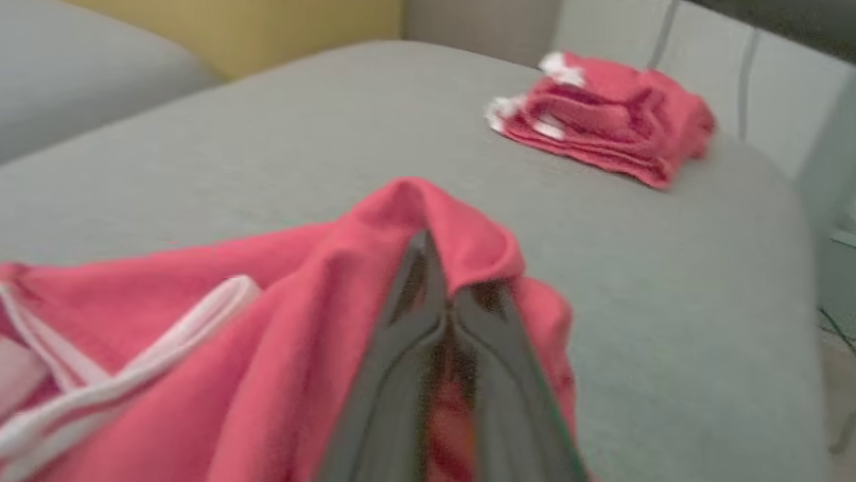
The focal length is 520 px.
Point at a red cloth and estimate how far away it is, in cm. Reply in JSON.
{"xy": [606, 114], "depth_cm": 38.6}
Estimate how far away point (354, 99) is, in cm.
43.2
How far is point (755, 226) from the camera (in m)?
0.35
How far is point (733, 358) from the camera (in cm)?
24.7
